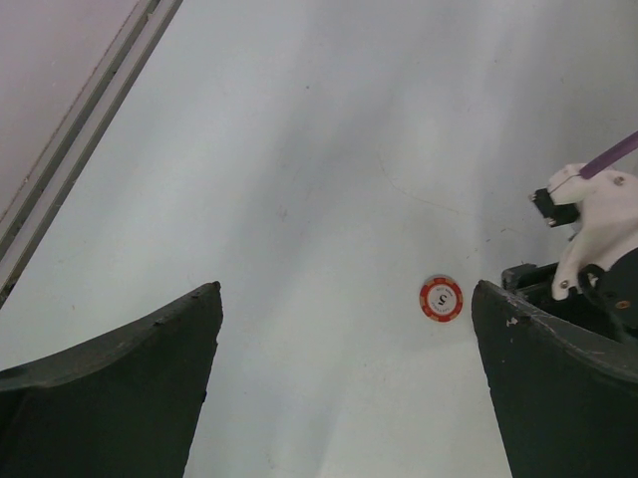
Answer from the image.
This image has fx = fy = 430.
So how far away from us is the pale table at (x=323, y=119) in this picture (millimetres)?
405 mm

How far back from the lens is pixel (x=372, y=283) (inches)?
14.8 in

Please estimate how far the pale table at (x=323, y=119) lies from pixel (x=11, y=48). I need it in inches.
9.8 in

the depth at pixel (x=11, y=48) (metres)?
0.344 m

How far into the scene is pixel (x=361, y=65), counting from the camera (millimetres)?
421 mm

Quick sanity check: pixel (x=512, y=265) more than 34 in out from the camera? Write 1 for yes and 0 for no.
0

